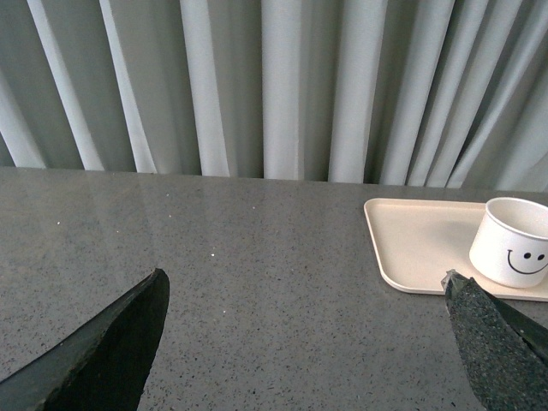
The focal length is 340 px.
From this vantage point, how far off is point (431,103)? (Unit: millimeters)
591 mm
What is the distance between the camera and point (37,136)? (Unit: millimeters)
706 mm
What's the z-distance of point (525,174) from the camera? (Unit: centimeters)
64.0 cm
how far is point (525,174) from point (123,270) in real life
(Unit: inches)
28.3 in
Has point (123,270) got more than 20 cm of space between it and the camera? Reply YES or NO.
YES
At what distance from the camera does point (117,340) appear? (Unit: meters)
0.073 m
